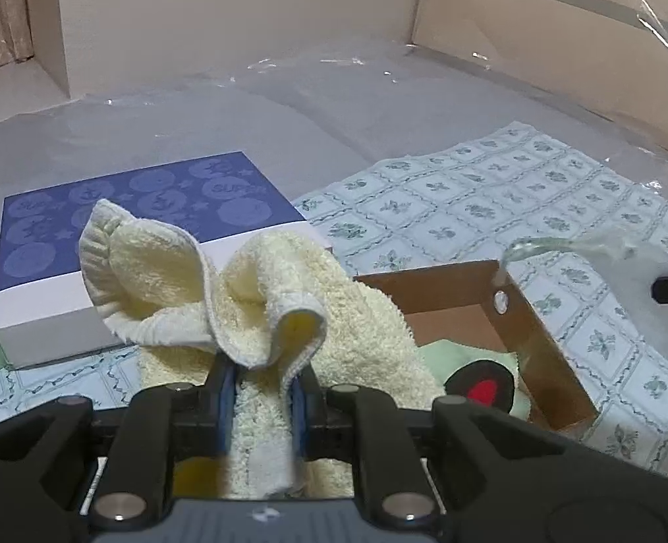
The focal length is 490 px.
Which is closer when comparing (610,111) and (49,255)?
(49,255)

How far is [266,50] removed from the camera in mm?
1325

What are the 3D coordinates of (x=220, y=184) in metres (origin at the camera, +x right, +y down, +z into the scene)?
(-0.145, -0.112, 0.614)

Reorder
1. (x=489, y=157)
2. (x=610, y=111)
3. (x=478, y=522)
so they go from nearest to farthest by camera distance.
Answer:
(x=478, y=522) < (x=489, y=157) < (x=610, y=111)

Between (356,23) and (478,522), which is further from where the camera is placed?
(356,23)

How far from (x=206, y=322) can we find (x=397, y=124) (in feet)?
3.035

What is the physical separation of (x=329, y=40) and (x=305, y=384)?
1.537 m

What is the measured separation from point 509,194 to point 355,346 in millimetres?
720

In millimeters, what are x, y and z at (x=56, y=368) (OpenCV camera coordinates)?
(-269, 99, 422)

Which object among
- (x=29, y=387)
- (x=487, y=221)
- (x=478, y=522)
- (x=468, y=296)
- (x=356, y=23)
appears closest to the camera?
(x=478, y=522)

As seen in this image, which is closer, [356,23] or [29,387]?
[29,387]

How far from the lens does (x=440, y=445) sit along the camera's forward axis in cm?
9.2

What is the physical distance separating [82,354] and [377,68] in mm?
1164

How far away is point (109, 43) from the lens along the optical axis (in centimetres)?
102.0

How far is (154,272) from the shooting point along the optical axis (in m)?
0.143

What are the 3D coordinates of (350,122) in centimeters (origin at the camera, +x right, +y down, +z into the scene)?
(3.7, -30.0, 96.5)

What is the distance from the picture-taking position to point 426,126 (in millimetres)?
995

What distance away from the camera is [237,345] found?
13.2 cm

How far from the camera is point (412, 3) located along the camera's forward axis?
1589 millimetres

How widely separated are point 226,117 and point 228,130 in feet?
0.237

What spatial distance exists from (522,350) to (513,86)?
1.137 m

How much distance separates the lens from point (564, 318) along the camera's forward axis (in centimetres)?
54.2

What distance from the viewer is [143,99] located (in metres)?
0.991
